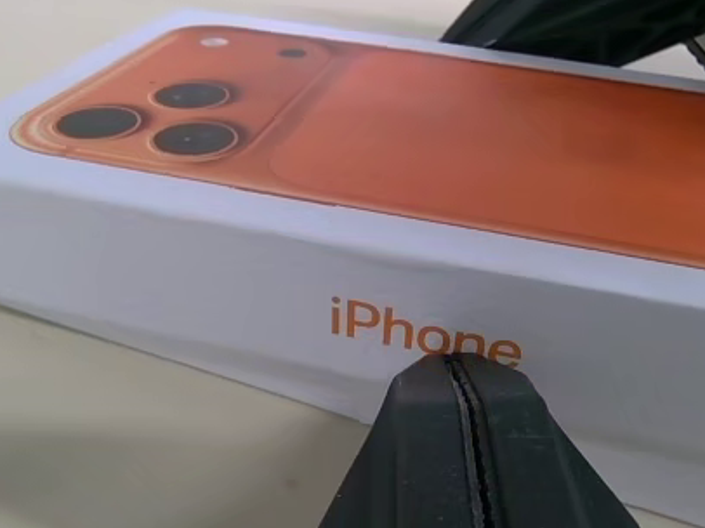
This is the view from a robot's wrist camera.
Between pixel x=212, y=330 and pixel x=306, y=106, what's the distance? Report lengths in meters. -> 0.049 meters
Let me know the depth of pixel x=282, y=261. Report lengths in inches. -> 4.0 inches
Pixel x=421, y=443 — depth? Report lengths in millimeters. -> 68 millimeters
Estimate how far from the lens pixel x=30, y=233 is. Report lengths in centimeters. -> 11.8 centimeters
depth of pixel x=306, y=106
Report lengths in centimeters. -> 13.6 centimeters
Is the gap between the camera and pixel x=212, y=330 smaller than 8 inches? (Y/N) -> Y
